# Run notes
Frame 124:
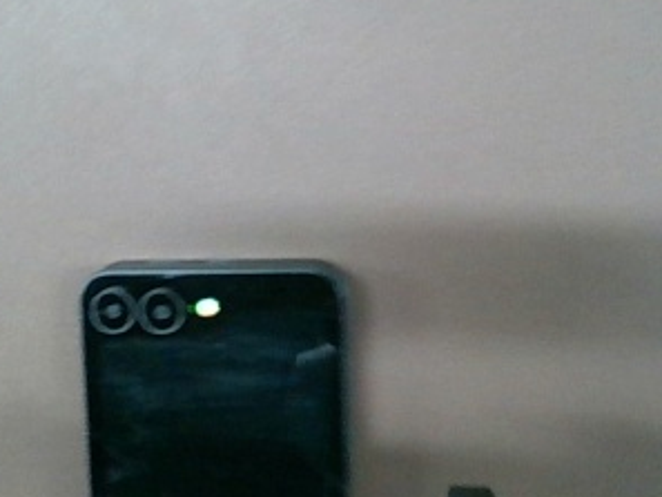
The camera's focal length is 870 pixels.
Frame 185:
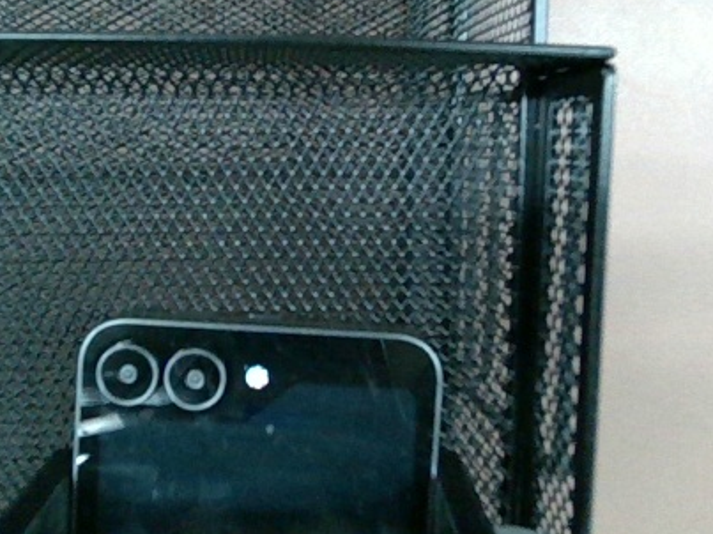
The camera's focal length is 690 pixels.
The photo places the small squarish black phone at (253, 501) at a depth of 0.14 metres.
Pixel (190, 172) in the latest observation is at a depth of 0.26 metres.
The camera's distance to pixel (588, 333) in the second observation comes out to 0.14 metres.
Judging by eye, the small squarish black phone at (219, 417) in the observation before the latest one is 0.24 metres from the camera.
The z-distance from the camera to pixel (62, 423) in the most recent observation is 0.26 metres.
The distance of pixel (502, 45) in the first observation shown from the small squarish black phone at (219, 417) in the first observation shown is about 0.13 metres.
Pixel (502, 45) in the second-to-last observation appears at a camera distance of 0.23 metres.
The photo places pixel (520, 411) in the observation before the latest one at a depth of 0.24 metres.
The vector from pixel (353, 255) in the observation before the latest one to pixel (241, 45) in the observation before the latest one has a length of 0.07 metres.
